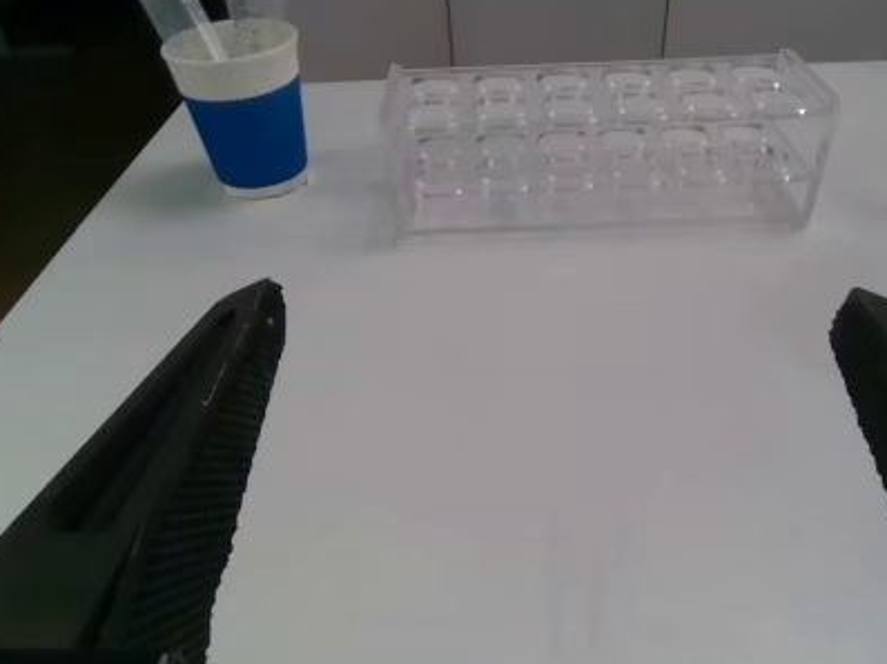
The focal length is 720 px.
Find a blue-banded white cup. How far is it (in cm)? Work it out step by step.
Pixel: (239, 90)
Opposite edges: (227, 24), (244, 197)
Apparent size = √((244 - 227)² + (197 - 24)²) = 174 px
Real size ≈ 10.5 cm
Depth = focal length × real size / apparent size = 720 × 10.5 / 174 = 43.4 cm
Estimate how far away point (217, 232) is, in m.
0.431
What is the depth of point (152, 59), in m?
2.843
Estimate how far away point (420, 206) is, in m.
0.408
